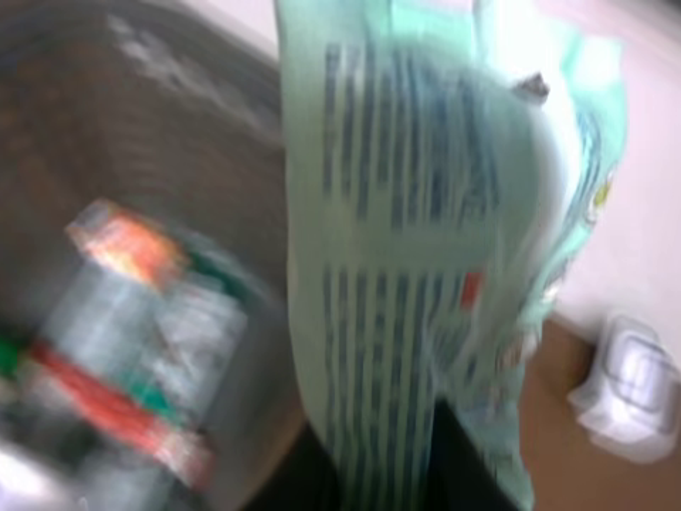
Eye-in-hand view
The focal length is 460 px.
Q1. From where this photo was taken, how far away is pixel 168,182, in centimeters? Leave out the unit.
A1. 49.6

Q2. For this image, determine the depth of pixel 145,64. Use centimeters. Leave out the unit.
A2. 41.2

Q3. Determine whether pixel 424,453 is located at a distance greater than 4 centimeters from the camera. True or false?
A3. True

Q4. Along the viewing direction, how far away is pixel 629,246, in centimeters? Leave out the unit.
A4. 51.5

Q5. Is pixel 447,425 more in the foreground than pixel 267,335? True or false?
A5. True

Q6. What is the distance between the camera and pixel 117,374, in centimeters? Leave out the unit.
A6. 43.7

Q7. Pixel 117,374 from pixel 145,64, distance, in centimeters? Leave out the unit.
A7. 27.6

